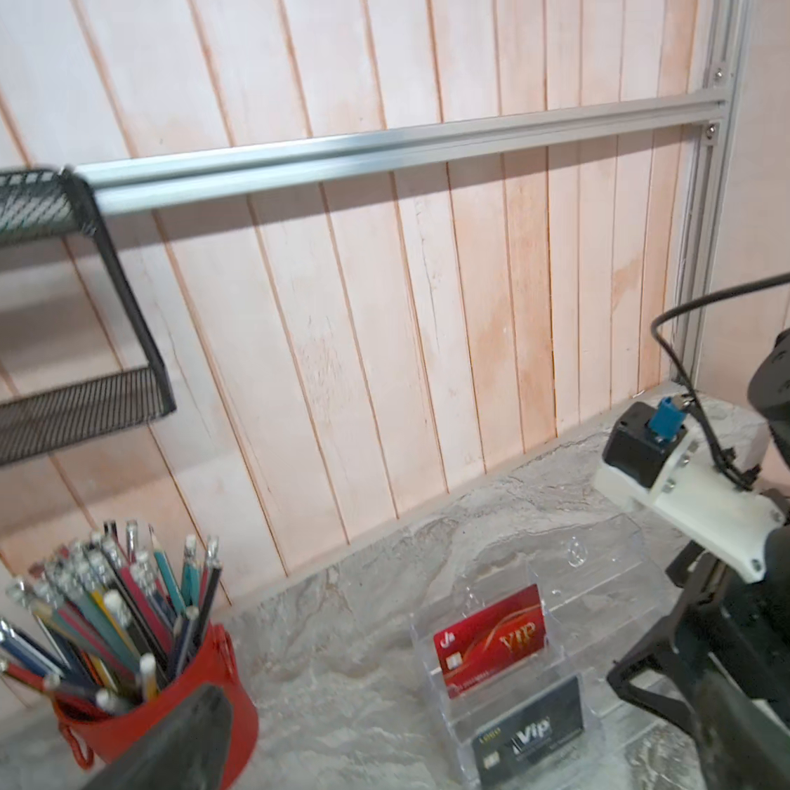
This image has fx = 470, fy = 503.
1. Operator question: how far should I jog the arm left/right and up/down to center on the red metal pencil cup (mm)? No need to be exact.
left: 211 millimetres, down: 193 millimetres
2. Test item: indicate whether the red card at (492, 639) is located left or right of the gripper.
right
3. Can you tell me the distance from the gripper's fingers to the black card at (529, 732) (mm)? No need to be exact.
273 millimetres
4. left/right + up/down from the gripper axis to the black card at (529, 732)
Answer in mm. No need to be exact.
right: 48 millimetres, down: 230 millimetres
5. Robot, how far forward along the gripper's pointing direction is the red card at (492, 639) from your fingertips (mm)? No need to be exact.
180 millimetres
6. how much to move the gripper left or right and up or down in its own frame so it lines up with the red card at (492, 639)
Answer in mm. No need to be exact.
right: 24 millimetres, down: 192 millimetres
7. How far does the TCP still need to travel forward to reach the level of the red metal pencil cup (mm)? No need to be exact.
114 millimetres
